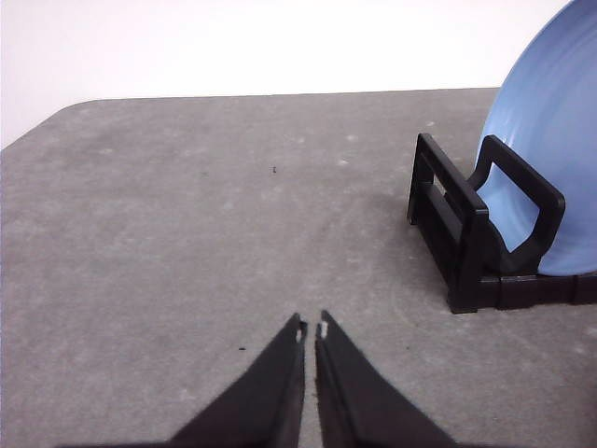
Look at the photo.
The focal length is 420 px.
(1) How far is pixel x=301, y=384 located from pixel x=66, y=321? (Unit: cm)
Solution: Best guess: 24.8 cm.
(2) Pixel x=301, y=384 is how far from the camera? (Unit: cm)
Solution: Pixel x=301, y=384 sits about 10.0 cm away.
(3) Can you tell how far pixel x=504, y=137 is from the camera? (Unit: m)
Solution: Its depth is about 0.362 m.
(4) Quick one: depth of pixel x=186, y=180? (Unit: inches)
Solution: The camera is 17.9 in from pixel x=186, y=180.
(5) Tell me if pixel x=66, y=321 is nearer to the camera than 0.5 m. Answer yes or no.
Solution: yes
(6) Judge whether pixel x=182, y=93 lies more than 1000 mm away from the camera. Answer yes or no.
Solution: no
